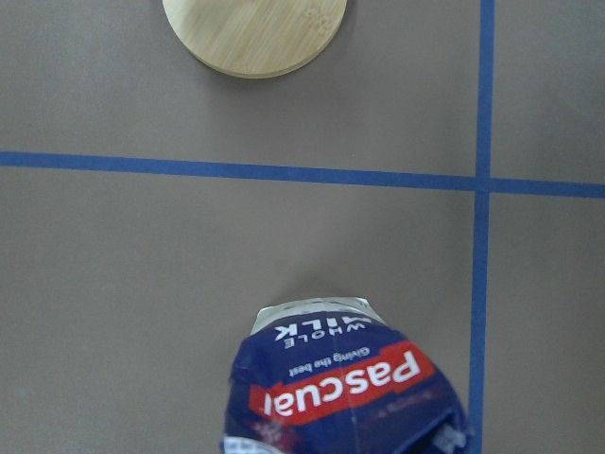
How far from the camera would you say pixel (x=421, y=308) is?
Along the camera's viewing axis, pixel (x=421, y=308) is 29.7 centimeters out.

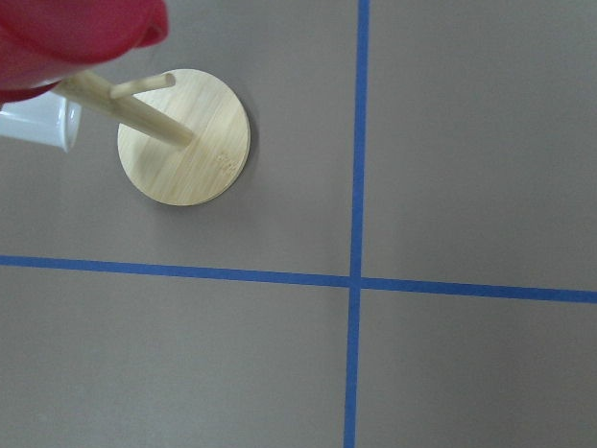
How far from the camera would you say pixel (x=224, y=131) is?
Along the camera's viewing axis, pixel (x=224, y=131) is 39.8 centimeters out.

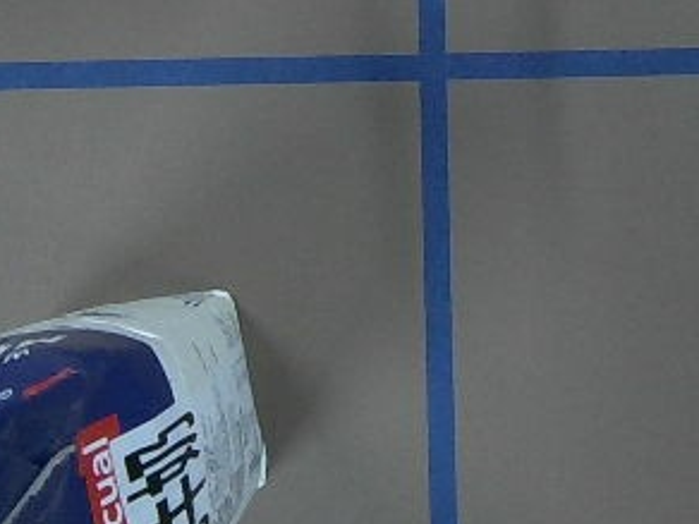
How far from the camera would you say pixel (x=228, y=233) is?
Along the camera's viewing axis, pixel (x=228, y=233) is 41.4 centimeters out.

